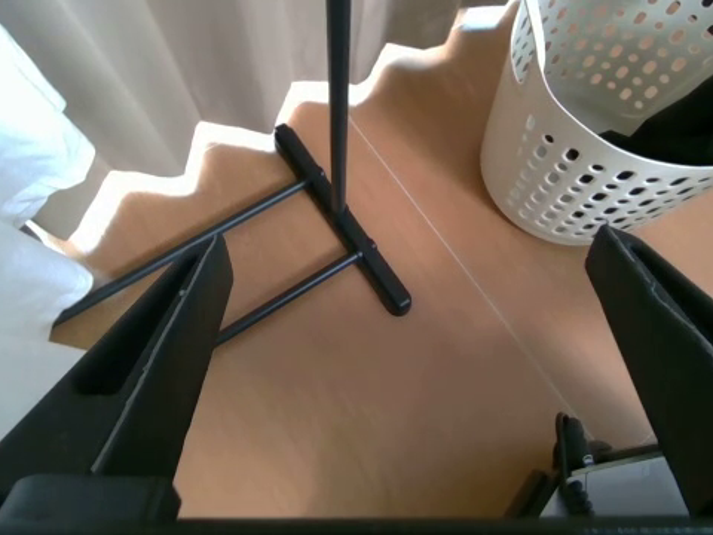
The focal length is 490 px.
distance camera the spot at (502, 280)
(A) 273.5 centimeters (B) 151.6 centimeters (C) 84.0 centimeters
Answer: C
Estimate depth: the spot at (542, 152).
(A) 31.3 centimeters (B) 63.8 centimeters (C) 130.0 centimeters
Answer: B
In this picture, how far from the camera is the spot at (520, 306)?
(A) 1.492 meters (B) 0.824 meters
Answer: B
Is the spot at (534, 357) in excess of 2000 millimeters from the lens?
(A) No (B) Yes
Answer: A
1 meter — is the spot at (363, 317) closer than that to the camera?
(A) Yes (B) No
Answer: A
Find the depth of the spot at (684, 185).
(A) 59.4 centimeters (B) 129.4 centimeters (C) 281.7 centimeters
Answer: A
